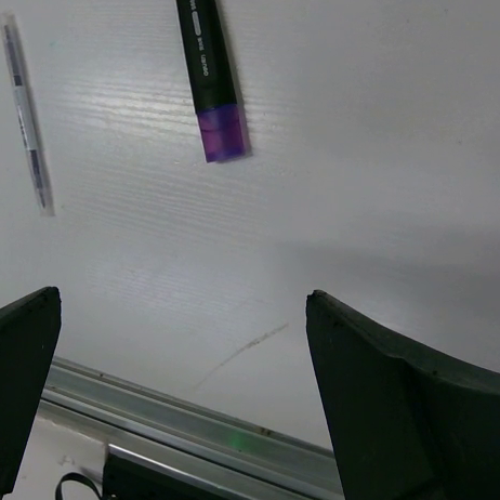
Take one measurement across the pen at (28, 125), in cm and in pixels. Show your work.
Real span ~ 15.5 cm
Opposite edges: (5, 13), (48, 216)
Apparent span = sqrt((48 - 5)**2 + (216 - 13)**2) = 208 px
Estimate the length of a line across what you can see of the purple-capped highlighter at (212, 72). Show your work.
Real span ~ 2.6 cm
Opposite edges: (189, 78), (229, 69)
Apparent span = sqrt((229 - 189)**2 + (78 - 69)**2) = 41 px
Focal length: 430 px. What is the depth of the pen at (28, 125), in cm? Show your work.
Depth = focal length * real span / apparent span = 430 * 15.5 / 208 = 32.0 cm
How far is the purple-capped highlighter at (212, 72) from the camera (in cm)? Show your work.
Depth = focal length * real span / apparent span = 430 * 2.6 / 41 = 27.3 cm
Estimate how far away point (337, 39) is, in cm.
24.5
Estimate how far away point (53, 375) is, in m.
0.39
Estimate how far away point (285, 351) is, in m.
0.30
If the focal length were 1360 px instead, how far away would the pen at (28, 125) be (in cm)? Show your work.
Depth = focal length * real span / apparent span = 1360 * 15.5 / 208 = 101.3 cm
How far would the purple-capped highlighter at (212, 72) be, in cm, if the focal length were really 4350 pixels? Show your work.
Depth = focal length * real span / apparent span = 4350 * 2.6 / 41 = 275.9 cm
